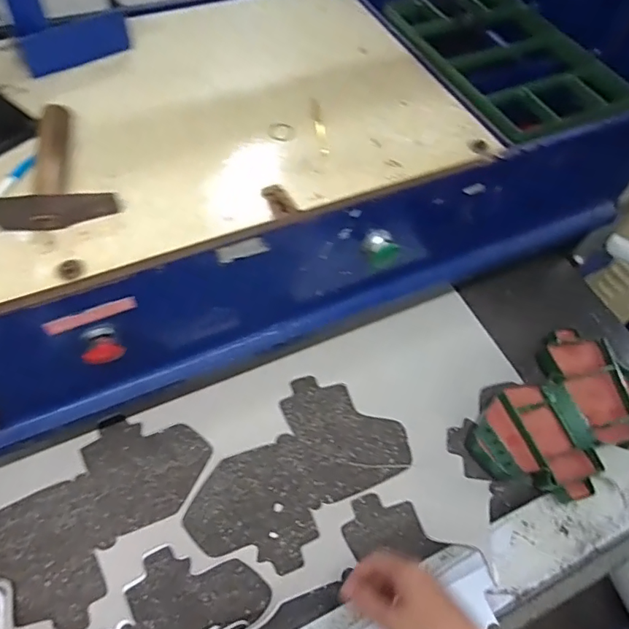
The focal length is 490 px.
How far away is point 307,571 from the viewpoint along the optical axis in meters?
0.600

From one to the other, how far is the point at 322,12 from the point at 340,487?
68.9 cm

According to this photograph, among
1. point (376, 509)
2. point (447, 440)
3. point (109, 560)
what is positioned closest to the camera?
point (109, 560)

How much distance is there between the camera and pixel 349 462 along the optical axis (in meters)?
0.681

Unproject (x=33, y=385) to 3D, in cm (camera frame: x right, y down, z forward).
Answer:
(-31.1, 7.8, 52.3)

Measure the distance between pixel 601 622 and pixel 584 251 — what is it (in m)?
1.085

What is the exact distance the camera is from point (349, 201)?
0.513 metres

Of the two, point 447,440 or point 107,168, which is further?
point 447,440

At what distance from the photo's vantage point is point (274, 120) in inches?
22.71

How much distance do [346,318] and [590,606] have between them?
1.291 metres

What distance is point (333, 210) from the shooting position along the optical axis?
51.4 cm

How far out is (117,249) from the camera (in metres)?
0.459

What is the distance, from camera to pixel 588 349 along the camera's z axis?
787 millimetres

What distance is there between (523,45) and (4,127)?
0.696 metres

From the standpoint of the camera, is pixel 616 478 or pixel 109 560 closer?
pixel 109 560

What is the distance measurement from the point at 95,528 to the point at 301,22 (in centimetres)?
75.4

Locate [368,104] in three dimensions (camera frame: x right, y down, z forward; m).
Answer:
(0.065, -0.259, 0.614)

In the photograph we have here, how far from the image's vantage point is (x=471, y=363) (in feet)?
2.571

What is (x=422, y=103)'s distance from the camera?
61.8 cm

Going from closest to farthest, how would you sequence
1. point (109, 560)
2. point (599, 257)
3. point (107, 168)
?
point (107, 168) < point (109, 560) < point (599, 257)

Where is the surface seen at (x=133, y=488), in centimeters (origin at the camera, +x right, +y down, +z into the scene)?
(-24.0, 22.9, 62.8)

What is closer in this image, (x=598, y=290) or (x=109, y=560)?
(x=109, y=560)

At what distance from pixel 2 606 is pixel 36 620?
0.138 feet
